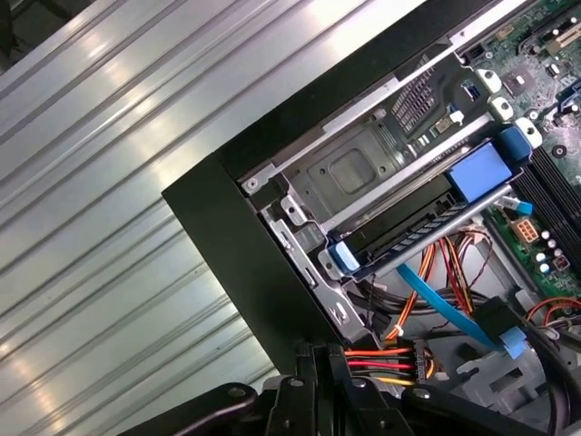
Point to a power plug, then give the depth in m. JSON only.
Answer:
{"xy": [420, 361], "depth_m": 0.178}

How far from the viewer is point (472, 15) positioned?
173mm

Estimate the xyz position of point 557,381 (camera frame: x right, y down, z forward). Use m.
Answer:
(0.175, 0.104, 0.233)

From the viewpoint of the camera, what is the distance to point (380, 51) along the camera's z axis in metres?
0.175

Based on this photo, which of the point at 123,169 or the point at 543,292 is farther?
the point at 123,169

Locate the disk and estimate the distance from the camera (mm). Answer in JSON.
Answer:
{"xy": [399, 221], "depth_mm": 195}

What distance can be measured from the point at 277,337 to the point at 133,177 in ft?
0.884

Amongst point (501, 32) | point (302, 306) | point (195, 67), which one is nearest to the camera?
point (302, 306)

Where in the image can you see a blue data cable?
(446, 308)

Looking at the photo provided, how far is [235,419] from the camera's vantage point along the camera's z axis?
0.305 ft

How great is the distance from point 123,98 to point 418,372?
0.369 m

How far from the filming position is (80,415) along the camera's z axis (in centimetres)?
37.4

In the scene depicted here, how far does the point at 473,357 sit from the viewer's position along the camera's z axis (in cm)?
33.1

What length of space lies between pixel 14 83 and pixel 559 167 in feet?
1.805

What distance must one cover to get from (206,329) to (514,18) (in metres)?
0.413

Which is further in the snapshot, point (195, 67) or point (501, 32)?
point (195, 67)

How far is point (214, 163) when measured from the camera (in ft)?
0.597

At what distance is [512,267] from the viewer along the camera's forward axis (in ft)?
1.067

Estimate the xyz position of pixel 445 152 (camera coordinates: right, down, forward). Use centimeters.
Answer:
(8.4, -3.8, 19.3)

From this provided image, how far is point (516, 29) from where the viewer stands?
1.043ft
